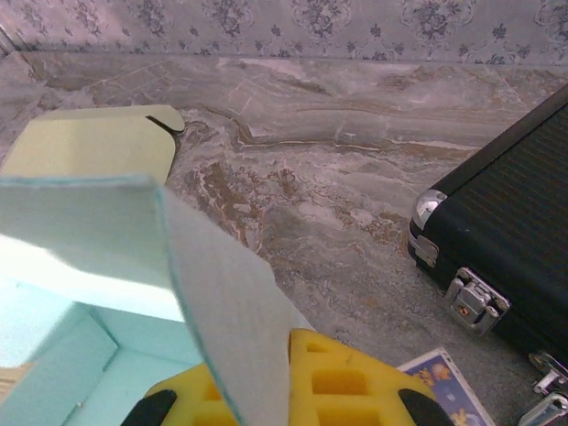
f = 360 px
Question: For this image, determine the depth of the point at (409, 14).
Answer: 13.8 inches

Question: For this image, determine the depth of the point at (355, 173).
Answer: 11.2 inches

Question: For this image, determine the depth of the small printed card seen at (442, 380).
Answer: 6.9 inches

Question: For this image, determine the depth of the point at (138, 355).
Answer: 8.0 inches

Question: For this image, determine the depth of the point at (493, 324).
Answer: 6.7 inches

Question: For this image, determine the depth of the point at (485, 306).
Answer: 6.5 inches

